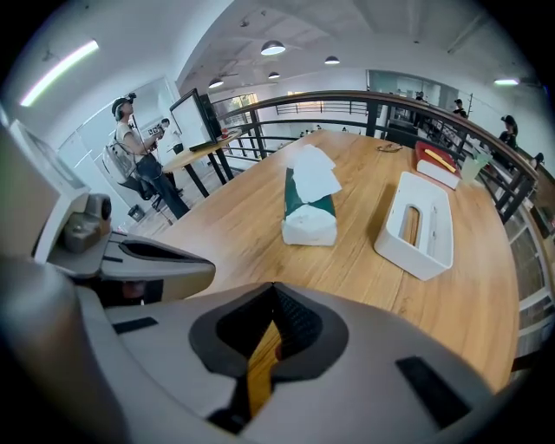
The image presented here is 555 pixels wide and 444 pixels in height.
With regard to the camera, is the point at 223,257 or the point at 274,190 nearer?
the point at 223,257

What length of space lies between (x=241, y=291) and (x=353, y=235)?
221 mm

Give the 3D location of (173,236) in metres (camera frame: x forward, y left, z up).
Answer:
(0.323, 0.302, -0.047)

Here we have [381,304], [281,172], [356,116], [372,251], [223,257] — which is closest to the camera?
[381,304]

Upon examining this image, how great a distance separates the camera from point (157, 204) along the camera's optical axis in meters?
2.10

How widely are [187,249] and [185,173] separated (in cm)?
402.3

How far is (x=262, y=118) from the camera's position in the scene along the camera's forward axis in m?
5.24

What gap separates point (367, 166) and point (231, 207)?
1.469ft

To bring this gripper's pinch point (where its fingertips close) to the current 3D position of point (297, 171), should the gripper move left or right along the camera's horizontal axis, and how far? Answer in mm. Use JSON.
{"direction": "right", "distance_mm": 37}

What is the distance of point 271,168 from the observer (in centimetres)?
44.9

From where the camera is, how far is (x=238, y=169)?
7.382ft

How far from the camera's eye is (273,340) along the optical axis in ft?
0.47

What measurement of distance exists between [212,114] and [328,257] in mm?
1585

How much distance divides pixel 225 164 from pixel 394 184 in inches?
59.06

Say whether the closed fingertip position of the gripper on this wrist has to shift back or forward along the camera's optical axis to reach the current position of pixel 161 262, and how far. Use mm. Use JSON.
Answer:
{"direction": "back", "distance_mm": 23}

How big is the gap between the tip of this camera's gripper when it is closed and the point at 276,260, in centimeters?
12.0

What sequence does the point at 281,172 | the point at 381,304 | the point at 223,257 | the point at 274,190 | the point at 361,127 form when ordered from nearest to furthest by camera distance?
the point at 381,304 → the point at 223,257 → the point at 274,190 → the point at 281,172 → the point at 361,127

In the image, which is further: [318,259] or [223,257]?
[223,257]

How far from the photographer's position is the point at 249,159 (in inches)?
82.82

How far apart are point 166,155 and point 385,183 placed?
5.14 meters

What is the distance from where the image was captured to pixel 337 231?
0.777 feet

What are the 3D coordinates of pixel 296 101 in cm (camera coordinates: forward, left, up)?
(88.6, -16.5, 102.0)

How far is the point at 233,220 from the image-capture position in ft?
1.03

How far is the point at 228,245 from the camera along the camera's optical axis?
26.7 cm

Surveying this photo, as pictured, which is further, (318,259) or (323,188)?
(318,259)

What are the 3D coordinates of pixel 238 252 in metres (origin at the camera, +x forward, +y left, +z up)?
(0.250, 0.075, -0.064)

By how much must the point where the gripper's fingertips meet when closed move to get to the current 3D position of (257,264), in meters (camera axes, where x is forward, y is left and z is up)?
(0.121, 0.028, -0.026)
